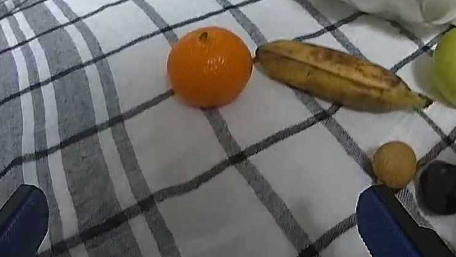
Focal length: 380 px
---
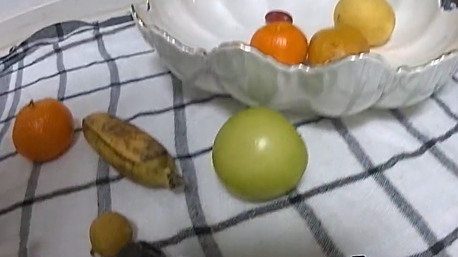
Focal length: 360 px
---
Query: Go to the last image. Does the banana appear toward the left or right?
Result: left
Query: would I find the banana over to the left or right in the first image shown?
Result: right
